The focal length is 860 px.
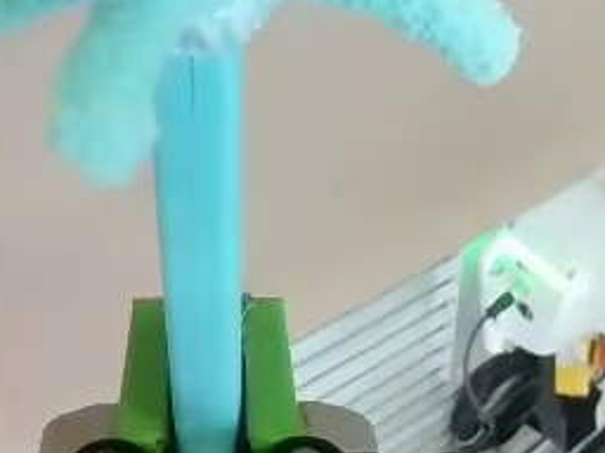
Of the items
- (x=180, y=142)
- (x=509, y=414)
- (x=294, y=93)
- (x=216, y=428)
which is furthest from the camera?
(x=509, y=414)

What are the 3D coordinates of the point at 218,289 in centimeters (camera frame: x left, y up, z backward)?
(1.0, -0.8, -10.5)

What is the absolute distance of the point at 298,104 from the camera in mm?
392

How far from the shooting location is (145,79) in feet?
0.286

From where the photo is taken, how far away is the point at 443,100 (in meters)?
0.455

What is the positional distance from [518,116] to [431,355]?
394mm

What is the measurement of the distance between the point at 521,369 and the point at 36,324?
2.346 ft

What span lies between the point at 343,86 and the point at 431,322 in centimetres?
45.6

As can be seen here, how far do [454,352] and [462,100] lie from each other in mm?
456

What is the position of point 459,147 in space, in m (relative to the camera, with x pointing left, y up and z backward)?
(-0.090, 0.044, -0.485)

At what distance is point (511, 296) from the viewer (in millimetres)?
815

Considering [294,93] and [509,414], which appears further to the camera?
[509,414]

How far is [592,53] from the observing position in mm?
530

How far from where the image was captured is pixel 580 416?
0.984 m

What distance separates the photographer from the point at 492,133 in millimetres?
499

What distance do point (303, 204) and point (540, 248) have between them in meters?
0.418

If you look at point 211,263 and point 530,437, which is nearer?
point 211,263

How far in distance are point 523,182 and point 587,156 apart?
2.90 inches

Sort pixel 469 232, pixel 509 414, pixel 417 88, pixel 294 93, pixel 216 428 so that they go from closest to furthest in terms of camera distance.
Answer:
pixel 216 428 → pixel 294 93 → pixel 417 88 → pixel 469 232 → pixel 509 414

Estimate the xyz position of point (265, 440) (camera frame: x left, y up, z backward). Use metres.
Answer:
(0.005, -0.029, -0.114)

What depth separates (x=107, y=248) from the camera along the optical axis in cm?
36.4

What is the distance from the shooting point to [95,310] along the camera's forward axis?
0.376m
